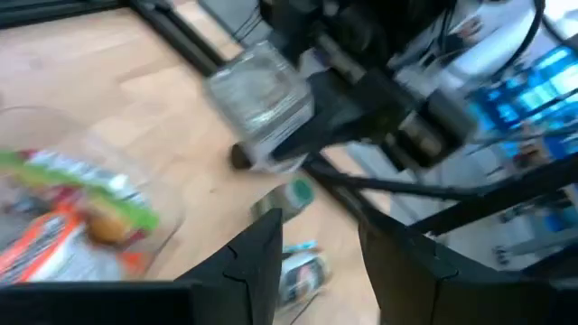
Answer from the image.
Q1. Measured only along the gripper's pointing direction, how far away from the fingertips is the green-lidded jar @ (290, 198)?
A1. Around 26.8 cm

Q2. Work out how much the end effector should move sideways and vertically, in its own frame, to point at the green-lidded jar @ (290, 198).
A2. 1.3 cm to the left and 12.5 cm down

